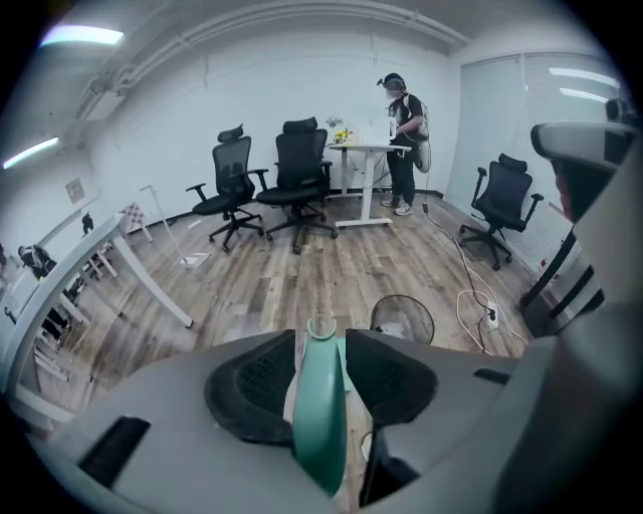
Camera-to-spot at pixel (375, 227) range? Answer: roughly 5.0 feet
depth from camera for the can at (402, 319) Answer: roughly 2.4 feet
How far does the camera sit from the spot at pixel (429, 202)? Answer: roughly 7.0 feet
between the spot at pixel (459, 224) and the spot at pixel (325, 273) which is further from camera Answer: the spot at pixel (459, 224)
